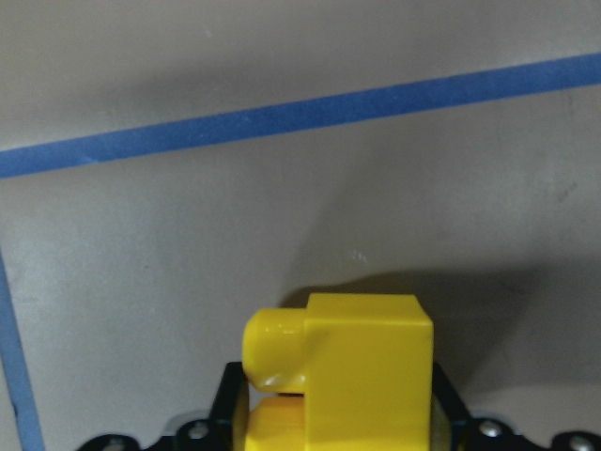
* **the point at <206, 199> range from camera:** 0.158 m.
* **the point at <492, 157> z distance from camera:** 0.149 m.
* **depth of the point at <391, 222>:** 0.154 m.
* **distance from camera to the point at <294, 314>:** 0.141 m.
* **the point at <214, 135> distance from lens:** 0.155 m.
* **the point at <468, 326> camera distance:** 0.156 m.
